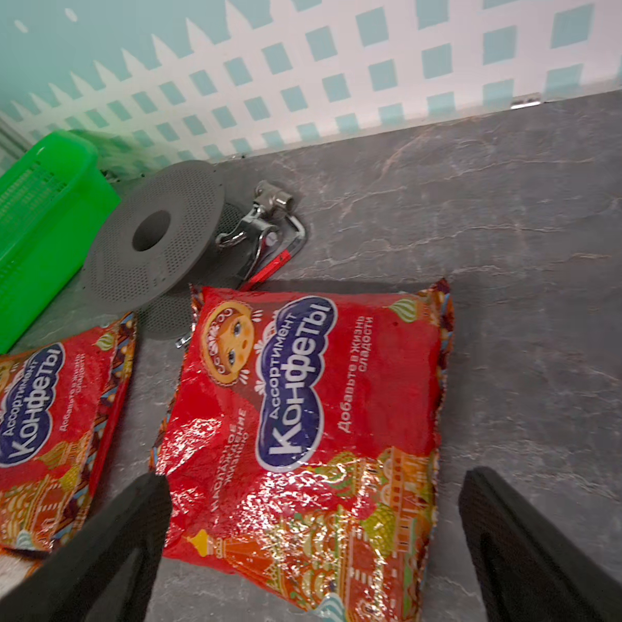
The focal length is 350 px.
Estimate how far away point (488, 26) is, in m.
0.339
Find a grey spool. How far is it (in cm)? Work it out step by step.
Position in the image: (154, 251)
Endpoints: (106, 310), (224, 203)
Span in pixels = sqrt((224 - 106)^2 + (310 - 203)^2) = 159 px
Physical span: about 16.2 cm
Depth = focal length * physical span / span in pixels = 350 * 16.2 / 159 = 35.7 cm
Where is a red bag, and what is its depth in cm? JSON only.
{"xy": [296, 448], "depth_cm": 22.5}
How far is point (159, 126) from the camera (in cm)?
56.3
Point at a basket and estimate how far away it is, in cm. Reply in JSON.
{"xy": [5, 257], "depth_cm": 46.0}
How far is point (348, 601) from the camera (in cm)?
19.7
